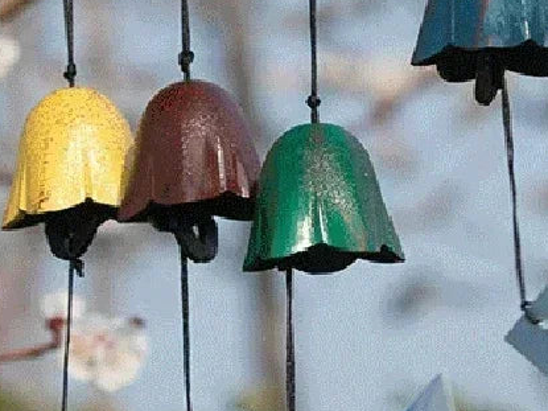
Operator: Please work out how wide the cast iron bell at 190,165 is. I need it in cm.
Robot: 3.7 centimetres
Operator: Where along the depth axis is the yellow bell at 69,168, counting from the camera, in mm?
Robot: 718 millimetres
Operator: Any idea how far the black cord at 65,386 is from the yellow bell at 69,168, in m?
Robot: 0.066 metres
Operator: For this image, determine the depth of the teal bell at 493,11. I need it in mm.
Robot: 696 millimetres
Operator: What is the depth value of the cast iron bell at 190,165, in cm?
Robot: 69.9 centimetres
